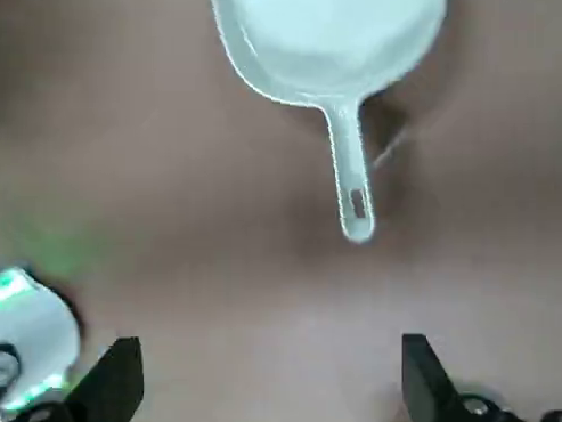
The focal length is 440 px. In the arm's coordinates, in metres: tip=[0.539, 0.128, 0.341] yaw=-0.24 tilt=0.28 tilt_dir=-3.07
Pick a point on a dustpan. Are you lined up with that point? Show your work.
Dustpan: at (325, 18)
Going straight down, the gripper lands at: (374, 172)
Gap right in the image ≈ -0.054 m
Gap up in the image ≈ 0.160 m
Image right, in the arm's axes = (cos(yaw), sin(yaw)) = (cos(-0.24), sin(-0.24)) = (0.971, -0.238)
Image up, in the arm's axes = (-sin(yaw), cos(yaw)) = (0.238, 0.971)
Move = gap right × image right + gap up × image up = -0.054 × (0.971, -0.238) + 0.160 × (0.238, 0.971) = (-0.014, 0.168) m
New position = tip + move = (0.539, 0.128) + (-0.014, 0.168) = (0.525, 0.296) m
Length of the move = √((-0.014)² + 0.168²) = 0.169 m
Lined up (within 0.02 m)? 0.169 ≥ 0.02, so no
